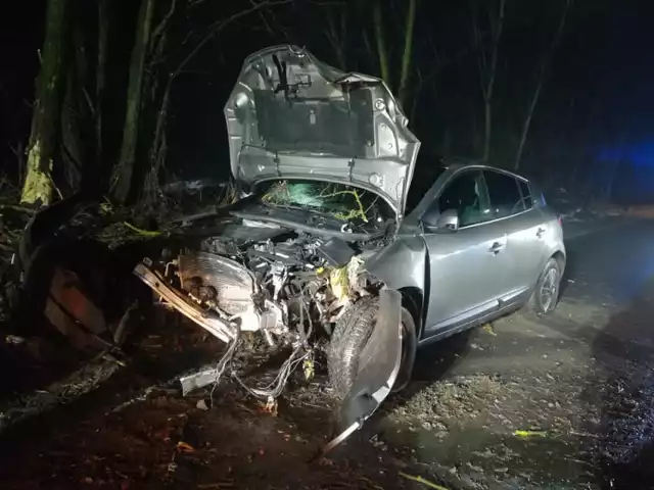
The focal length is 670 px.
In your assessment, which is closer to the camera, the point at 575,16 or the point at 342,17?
the point at 342,17

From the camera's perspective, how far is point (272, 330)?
16.2ft

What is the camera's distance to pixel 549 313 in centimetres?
776

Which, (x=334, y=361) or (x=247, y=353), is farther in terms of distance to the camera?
(x=247, y=353)

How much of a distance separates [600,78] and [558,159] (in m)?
4.14

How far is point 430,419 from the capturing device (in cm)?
495

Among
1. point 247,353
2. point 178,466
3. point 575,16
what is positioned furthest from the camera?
point 575,16

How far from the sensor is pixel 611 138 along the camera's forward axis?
24.8m

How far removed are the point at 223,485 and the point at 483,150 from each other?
16.9m

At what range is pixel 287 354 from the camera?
5887mm

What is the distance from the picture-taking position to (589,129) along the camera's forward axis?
958 inches

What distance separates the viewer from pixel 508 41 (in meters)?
21.2

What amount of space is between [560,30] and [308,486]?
61.6ft

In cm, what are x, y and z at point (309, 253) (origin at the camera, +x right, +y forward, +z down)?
(-13, 499, 6)

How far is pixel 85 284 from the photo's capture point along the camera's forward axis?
5.28m

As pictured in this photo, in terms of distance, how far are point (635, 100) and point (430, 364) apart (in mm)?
24307

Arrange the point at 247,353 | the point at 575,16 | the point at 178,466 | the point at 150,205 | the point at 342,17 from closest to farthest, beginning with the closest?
the point at 178,466
the point at 247,353
the point at 150,205
the point at 342,17
the point at 575,16

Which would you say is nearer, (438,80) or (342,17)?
(342,17)

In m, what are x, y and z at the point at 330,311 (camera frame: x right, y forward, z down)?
(0.03, 5.10, 0.51)

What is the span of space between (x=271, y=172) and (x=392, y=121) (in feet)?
4.35

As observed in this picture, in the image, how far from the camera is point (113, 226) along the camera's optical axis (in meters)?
7.32

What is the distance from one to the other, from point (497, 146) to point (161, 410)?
61.5ft

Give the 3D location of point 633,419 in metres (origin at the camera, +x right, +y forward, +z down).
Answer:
(2.35, 5.18, 1.34)
